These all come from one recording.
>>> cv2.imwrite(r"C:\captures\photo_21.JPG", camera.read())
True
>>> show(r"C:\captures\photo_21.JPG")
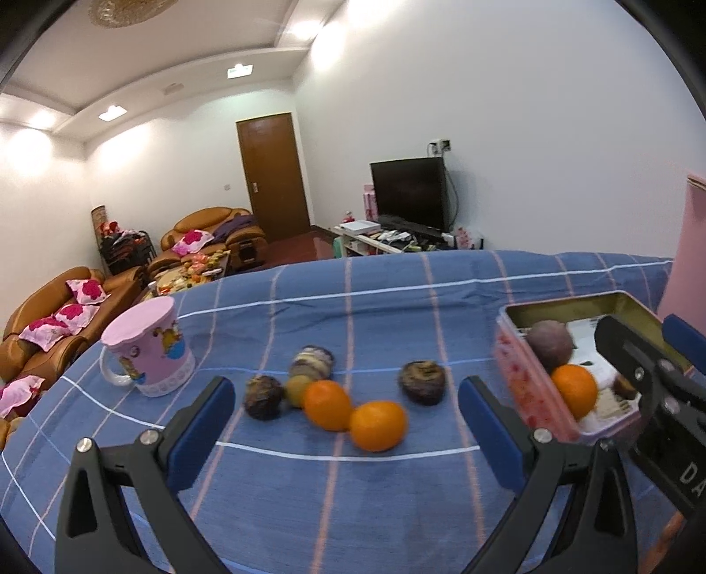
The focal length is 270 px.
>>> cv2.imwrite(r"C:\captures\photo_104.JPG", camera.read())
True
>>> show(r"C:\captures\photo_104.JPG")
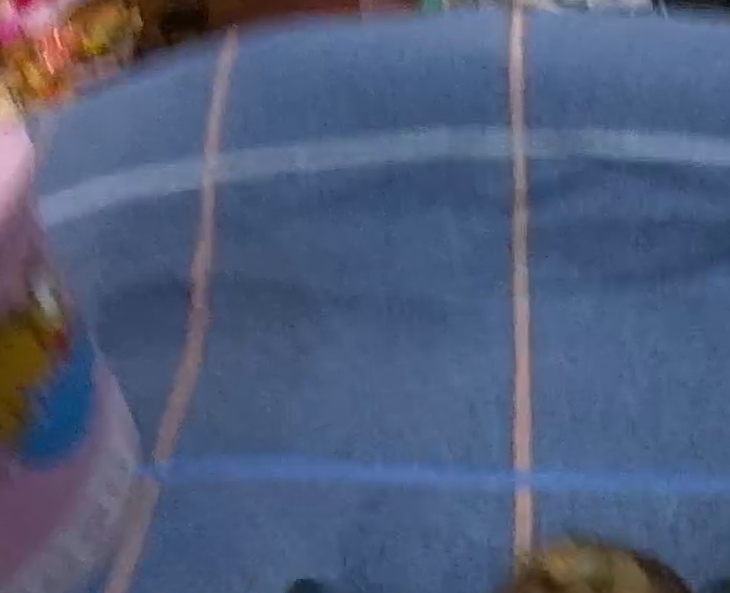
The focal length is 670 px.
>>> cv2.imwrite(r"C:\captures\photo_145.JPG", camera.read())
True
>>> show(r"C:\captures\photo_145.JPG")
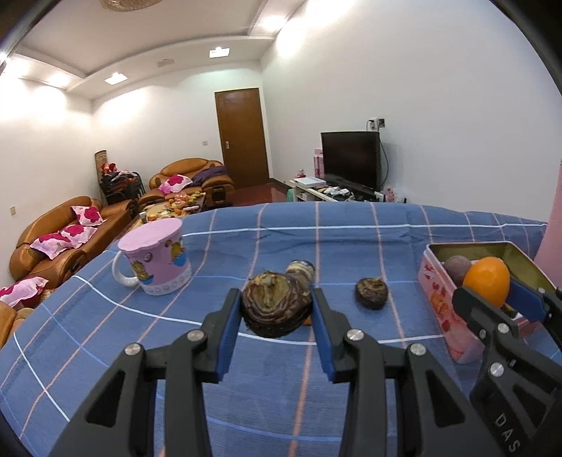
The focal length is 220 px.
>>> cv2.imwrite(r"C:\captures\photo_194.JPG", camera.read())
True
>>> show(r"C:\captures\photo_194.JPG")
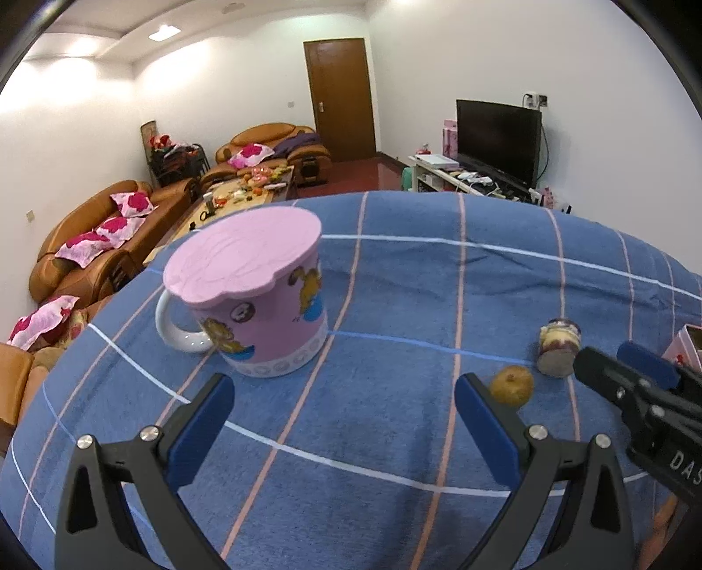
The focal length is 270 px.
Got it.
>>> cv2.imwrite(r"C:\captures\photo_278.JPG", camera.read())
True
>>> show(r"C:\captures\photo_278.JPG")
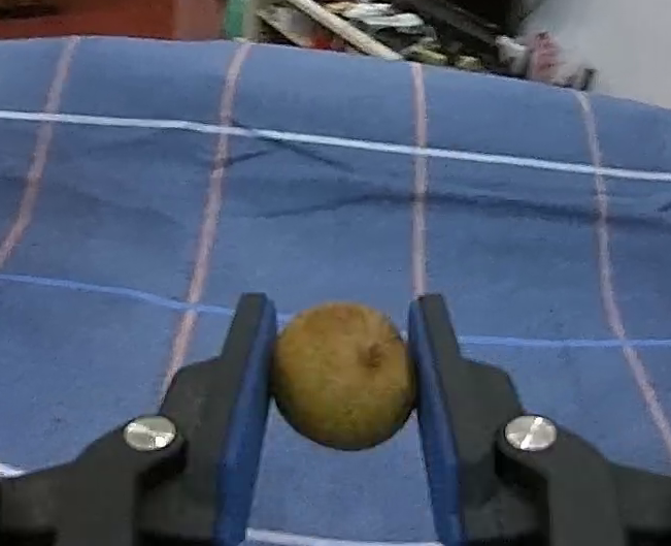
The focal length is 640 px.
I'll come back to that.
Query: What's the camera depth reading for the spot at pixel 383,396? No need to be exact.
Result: approx. 10 centimeters
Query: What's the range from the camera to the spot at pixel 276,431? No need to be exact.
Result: approx. 20 centimeters
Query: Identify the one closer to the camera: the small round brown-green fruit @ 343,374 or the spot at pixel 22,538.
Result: the spot at pixel 22,538
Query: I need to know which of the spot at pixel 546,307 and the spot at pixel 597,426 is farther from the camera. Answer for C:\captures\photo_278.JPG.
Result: the spot at pixel 546,307
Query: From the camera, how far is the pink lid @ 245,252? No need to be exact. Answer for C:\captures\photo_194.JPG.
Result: approx. 14 centimeters
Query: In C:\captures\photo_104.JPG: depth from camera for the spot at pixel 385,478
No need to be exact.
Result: approx. 14 centimeters
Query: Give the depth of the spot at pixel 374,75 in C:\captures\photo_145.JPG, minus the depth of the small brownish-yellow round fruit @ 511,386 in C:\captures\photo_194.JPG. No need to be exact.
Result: 105 centimeters
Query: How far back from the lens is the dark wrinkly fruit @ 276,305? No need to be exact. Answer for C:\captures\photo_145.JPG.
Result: approx. 10 centimeters
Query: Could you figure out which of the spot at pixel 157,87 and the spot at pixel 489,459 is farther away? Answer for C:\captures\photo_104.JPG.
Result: the spot at pixel 157,87
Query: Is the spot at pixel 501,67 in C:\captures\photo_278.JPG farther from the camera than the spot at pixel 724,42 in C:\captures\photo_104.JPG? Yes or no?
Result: yes
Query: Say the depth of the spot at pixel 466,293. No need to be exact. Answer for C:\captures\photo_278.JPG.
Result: approx. 27 centimeters
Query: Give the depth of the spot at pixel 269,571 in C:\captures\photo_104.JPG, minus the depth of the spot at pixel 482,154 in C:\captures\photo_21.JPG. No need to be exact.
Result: -102 centimeters
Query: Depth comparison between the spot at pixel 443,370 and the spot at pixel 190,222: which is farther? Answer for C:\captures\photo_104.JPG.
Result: the spot at pixel 190,222
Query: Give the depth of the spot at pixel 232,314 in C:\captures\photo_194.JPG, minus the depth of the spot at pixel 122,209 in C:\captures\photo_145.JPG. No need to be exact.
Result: -247 centimeters
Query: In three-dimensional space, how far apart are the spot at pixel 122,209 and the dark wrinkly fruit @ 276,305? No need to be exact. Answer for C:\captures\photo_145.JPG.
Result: approx. 342 centimeters
